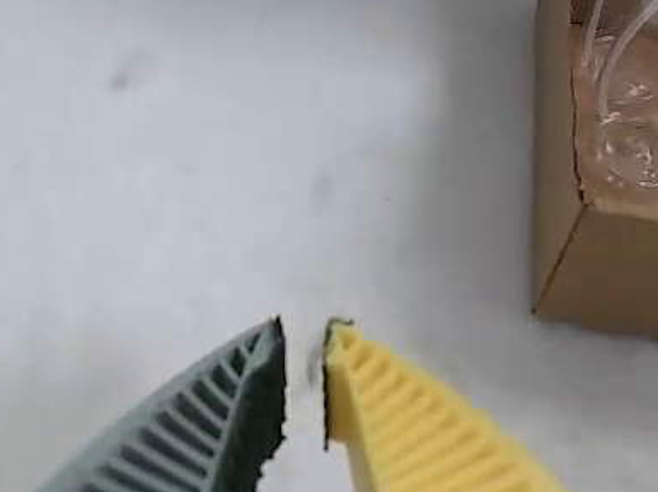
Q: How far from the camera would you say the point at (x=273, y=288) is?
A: Its depth is about 11.1 inches.
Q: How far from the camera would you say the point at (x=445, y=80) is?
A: Its depth is about 13.7 inches.
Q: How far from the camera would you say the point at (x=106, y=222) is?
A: Its depth is about 11.8 inches.
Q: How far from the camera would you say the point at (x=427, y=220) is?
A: Its depth is about 11.9 inches.
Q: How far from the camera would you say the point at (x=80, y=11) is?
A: Its depth is about 14.8 inches.
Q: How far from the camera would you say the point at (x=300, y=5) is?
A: Its depth is about 15.0 inches.
